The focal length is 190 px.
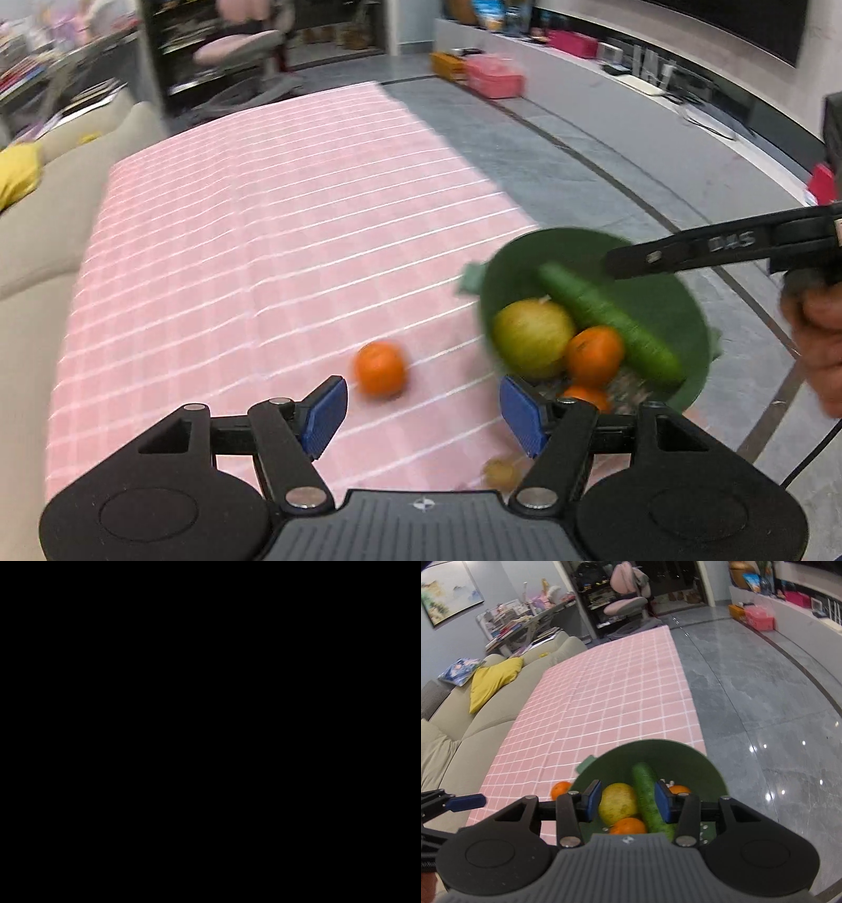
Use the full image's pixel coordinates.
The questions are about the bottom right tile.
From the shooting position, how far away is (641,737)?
1.250 ft

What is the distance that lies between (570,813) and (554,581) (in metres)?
2.969

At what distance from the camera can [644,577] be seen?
1.525 meters

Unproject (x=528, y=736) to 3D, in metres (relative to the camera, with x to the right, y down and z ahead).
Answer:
(-0.306, -0.005, 0.553)

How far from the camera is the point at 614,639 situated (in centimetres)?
201.8

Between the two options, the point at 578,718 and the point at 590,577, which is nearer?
the point at 578,718

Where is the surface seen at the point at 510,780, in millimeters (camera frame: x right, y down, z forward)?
(-310, 111, 445)

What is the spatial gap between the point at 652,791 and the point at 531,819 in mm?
166

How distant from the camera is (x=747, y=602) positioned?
1.462 m

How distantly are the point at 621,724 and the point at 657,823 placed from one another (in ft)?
0.870

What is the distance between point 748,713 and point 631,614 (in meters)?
1.965

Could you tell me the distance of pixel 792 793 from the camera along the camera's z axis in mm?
509

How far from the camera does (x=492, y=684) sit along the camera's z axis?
107.2 centimetres

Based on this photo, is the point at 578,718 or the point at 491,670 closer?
the point at 578,718

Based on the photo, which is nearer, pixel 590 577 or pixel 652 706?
pixel 652 706

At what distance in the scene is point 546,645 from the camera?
128.7cm

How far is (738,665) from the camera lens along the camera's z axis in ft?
3.539
